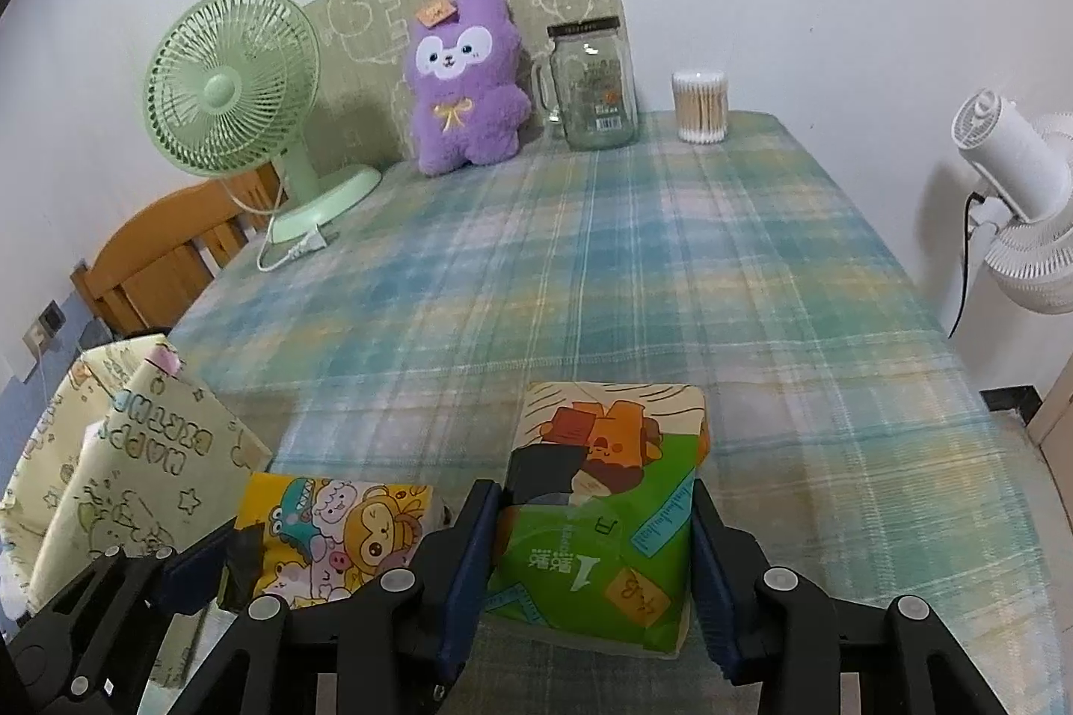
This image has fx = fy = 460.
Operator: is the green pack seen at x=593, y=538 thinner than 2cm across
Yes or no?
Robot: No.
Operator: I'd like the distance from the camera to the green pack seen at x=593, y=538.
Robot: Roughly 9.9cm.
